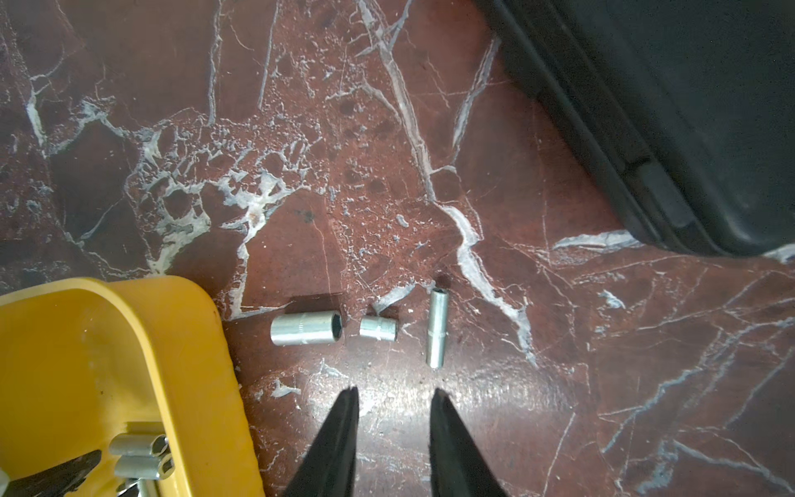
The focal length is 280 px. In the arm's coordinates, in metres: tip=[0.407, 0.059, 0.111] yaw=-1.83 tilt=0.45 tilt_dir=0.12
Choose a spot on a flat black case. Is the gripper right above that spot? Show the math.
Flat black case: at (688, 107)
Spot straight below the gripper: (417, 316)
Offset right in the picture ≈ 0.103 m
Offset up in the picture ≈ 0.097 m
Picture right, in the arm's axes = (cos(yaw), sin(yaw)) = (cos(-1.83), sin(-1.83)) = (-0.256, -0.967)
Picture up, in the arm's axes = (-sin(yaw), cos(yaw)) = (0.967, -0.256)
Move = offset right × picture right + offset up × picture up = 0.103 × (-0.256, -0.967) + 0.097 × (0.967, -0.256) = (0.067, -0.124) m
Goal = tip + move = (0.407, 0.059) + (0.067, -0.124) = (0.474, -0.065) m
Length of the move = √(0.067² + (-0.124)²) = 0.141 m
Lined up (within 0.02 m)? 0.141 ≥ 0.02, so no
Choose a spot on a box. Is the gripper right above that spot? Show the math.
Box: at (87, 345)
Spot straight below the gripper: (417, 316)
Offset right in the picture ≈ -0.285 m
Offset up in the picture ≈ -0.040 m
Picture right, in the arm's axes = (cos(yaw), sin(yaw)) = (cos(-1.83), sin(-1.83)) = (-0.256, -0.967)
Picture up, in the arm's axes = (-sin(yaw), cos(yaw)) = (0.967, -0.256)
Move = offset right × picture right + offset up × picture up = -0.285 × (-0.256, -0.967) + (-0.040) × (0.967, -0.256) = (0.034, 0.286) m
Goal = tip + move = (0.407, 0.059) + (0.034, 0.286) = (0.441, 0.345) m
Length of the move = √(0.034² + 0.286²) = 0.288 m
Lined up (within 0.02 m)? 0.288 ≥ 0.02, so no
